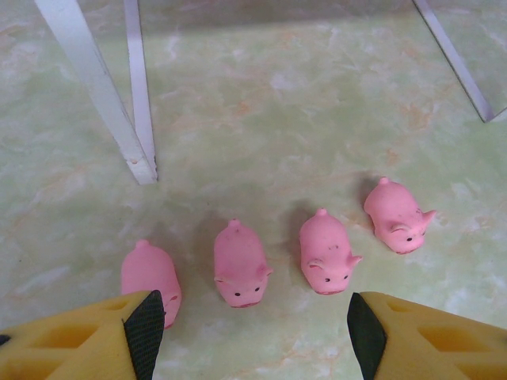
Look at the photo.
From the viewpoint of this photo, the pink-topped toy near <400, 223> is 19.1 cm away.
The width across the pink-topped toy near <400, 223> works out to 4.3 cm.
